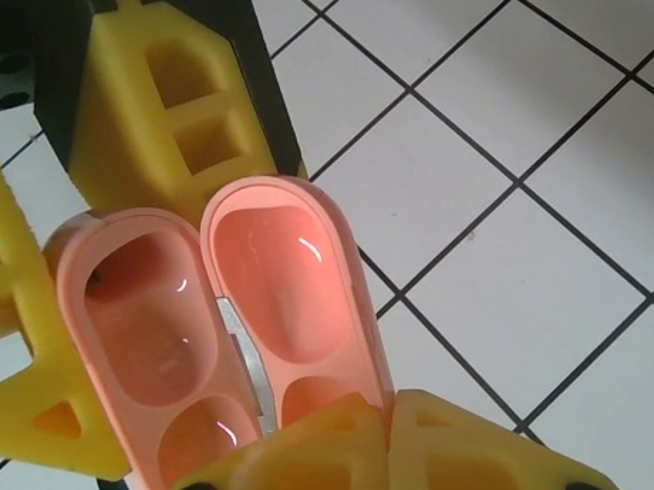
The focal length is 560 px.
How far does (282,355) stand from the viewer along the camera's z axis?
8.9 centimetres

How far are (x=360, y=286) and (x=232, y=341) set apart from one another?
0.082ft

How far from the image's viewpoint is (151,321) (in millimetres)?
89

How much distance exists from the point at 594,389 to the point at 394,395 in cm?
25.0

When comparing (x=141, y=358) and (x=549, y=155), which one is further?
(x=549, y=155)

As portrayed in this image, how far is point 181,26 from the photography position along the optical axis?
8.6cm

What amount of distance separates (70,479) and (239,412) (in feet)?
1.102

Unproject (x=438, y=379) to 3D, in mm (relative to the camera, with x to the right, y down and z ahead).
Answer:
(64, 77, 319)

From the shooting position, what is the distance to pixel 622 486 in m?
0.277

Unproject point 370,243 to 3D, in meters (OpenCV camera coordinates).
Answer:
(0.028, -0.001, 0.354)

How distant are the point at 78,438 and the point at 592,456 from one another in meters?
0.279

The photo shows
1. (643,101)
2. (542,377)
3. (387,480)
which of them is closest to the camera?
(387,480)

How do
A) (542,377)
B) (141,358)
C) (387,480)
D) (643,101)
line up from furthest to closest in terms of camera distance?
1. (643,101)
2. (542,377)
3. (141,358)
4. (387,480)

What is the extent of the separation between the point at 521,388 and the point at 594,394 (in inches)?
1.52

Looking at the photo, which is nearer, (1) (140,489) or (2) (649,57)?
(1) (140,489)

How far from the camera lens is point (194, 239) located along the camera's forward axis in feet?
0.289

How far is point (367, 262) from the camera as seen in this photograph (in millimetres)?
351

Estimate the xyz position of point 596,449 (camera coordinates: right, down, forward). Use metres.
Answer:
(0.140, 0.107, 0.284)

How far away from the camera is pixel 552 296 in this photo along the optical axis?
312 mm

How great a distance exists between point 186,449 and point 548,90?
1.085ft

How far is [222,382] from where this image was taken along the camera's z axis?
0.298 feet

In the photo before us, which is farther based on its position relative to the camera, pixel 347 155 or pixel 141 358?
pixel 347 155

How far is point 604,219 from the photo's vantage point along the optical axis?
1.029ft
